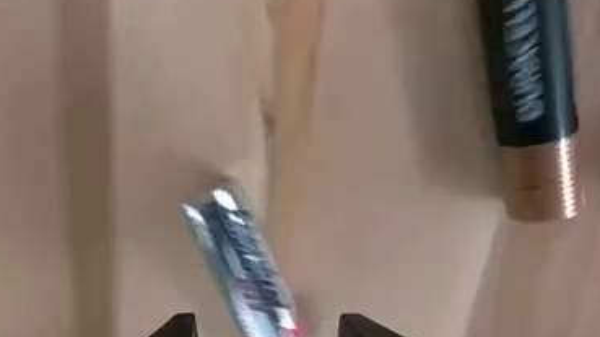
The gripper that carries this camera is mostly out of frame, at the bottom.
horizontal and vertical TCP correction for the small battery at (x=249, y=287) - 0.005 meters left / 0.003 meters up
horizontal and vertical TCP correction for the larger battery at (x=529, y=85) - 0.045 meters right / 0.049 meters up
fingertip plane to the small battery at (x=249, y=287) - 0.017 meters
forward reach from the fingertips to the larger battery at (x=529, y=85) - 0.006 meters
